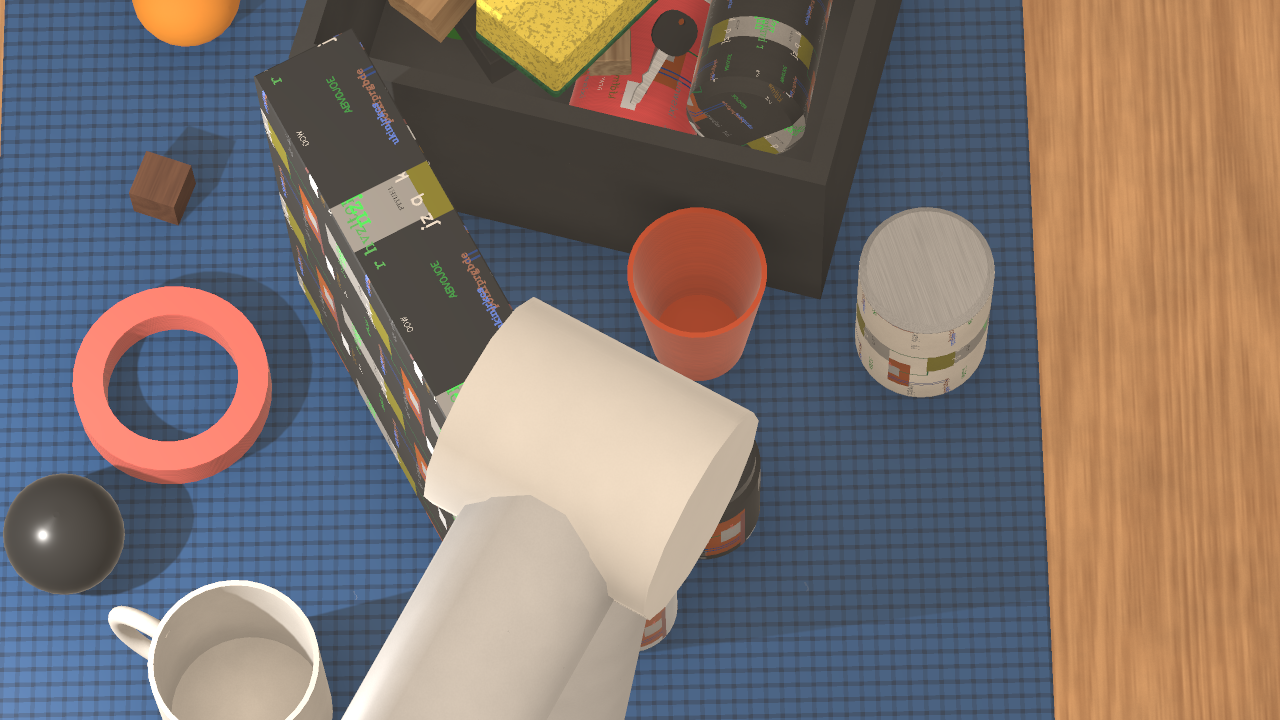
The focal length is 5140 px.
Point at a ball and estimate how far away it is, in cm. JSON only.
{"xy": [63, 534], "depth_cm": 280.1}
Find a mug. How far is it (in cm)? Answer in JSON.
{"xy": [230, 655], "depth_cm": 283.9}
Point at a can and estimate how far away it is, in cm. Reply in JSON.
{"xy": [923, 301], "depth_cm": 279.1}
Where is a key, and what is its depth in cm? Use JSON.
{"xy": [667, 44], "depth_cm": 286.6}
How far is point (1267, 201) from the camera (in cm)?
378.3
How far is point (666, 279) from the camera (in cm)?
287.9
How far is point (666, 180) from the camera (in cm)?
280.5
